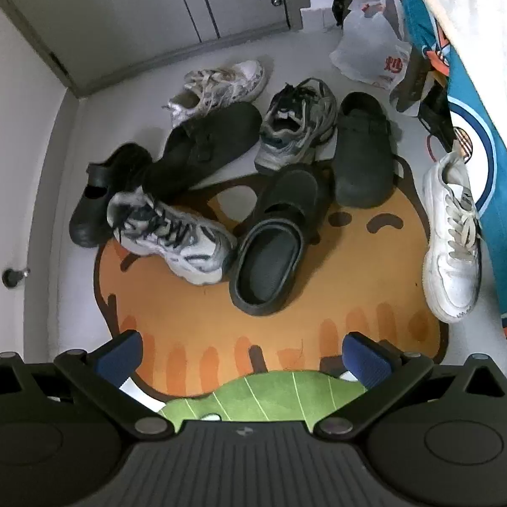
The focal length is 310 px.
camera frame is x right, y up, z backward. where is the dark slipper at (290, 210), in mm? [69, 69, -464]
